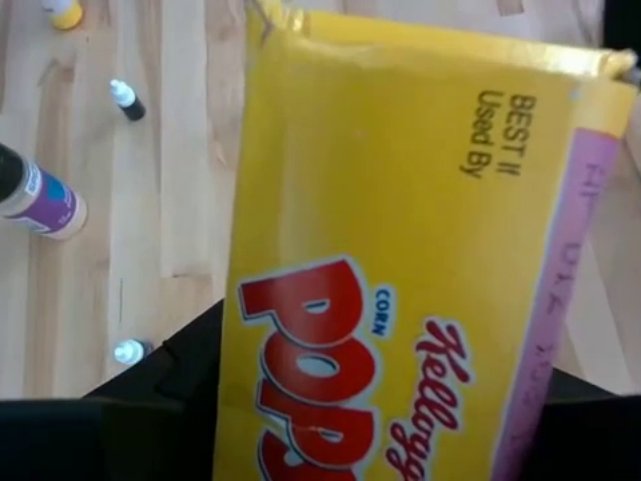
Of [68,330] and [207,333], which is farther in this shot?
[68,330]

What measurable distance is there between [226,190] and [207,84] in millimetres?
112

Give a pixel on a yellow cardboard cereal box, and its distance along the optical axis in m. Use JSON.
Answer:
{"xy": [419, 254], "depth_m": 0.049}

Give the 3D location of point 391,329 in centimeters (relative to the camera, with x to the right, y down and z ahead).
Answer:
(0.8, 1.0, 5.1)

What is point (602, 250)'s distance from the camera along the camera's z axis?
0.360 meters

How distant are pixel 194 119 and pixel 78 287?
183mm

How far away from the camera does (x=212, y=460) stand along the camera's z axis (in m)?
0.064

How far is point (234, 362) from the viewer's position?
57mm

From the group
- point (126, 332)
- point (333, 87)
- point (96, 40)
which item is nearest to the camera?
point (333, 87)

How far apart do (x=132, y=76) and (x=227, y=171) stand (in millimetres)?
145

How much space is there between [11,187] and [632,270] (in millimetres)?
465

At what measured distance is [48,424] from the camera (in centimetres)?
3.2

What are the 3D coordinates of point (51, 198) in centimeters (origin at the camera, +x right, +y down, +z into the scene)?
(-21.0, -3.3, 32.1)

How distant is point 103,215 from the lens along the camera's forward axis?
0.373 meters

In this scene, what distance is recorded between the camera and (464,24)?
41.7 centimetres

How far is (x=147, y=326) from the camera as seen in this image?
13.67 inches

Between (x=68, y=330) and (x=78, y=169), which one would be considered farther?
(x=78, y=169)

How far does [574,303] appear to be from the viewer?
34.9cm
